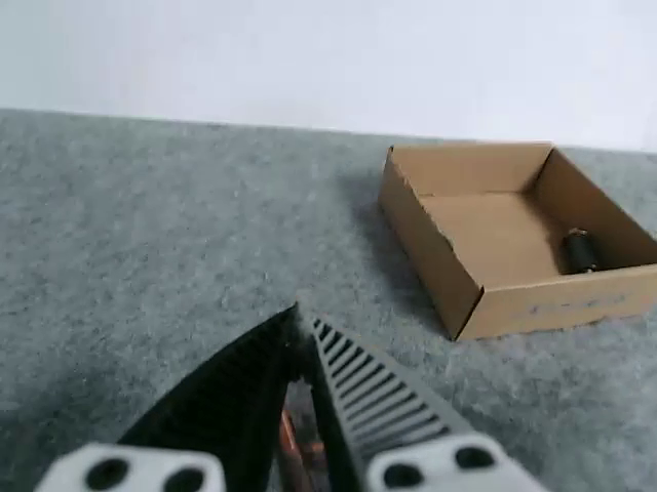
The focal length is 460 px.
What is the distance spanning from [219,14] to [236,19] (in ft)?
0.047

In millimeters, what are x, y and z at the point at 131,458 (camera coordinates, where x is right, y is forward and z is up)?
(-32, 76, -34)

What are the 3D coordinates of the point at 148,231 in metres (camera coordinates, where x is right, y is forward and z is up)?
(-0.124, 0.321, 0.012)

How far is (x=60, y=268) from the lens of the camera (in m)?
0.286

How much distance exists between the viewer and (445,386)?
0.259 m

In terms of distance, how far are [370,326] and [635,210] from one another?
0.308 metres

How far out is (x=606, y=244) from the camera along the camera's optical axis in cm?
35.0

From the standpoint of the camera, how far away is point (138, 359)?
247mm

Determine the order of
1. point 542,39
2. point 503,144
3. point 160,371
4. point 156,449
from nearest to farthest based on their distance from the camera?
point 156,449 → point 160,371 → point 503,144 → point 542,39

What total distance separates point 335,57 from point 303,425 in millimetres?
320

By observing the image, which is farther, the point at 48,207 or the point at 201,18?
the point at 201,18

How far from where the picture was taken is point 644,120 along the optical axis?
50.9 centimetres

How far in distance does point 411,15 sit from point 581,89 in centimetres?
20.3

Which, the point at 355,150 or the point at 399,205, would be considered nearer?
the point at 399,205

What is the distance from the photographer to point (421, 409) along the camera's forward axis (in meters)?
0.092

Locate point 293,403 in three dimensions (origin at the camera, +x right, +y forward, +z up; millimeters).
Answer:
(-18, 242, -81)

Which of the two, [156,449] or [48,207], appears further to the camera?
[48,207]

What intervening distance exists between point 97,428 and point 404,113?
14.89 inches

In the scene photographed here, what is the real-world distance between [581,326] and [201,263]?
0.253m

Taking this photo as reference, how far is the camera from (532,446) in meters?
0.239

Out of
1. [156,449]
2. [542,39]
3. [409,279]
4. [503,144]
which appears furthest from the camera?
[542,39]

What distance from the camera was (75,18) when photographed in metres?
0.368

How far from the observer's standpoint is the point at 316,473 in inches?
8.41
